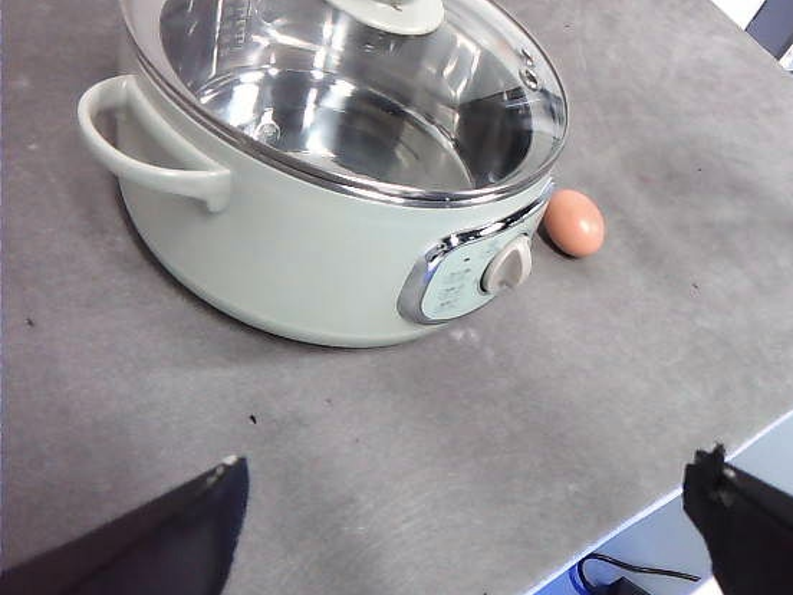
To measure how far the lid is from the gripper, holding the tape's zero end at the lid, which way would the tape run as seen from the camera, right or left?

right

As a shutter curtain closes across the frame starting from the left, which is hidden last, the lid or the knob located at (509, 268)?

the knob

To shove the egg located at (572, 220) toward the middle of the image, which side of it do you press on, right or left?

right

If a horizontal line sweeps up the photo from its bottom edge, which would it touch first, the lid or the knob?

the knob

